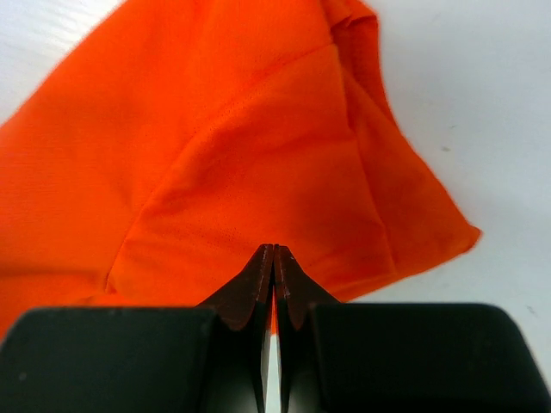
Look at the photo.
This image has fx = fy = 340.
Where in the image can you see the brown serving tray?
I can't spot any brown serving tray.
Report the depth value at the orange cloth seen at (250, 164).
The camera is separated from the orange cloth seen at (250, 164) by 0.168 metres.
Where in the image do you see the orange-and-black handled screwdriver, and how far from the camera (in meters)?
There isn't an orange-and-black handled screwdriver in this view.
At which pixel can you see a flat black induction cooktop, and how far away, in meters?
I can't see the flat black induction cooktop here.
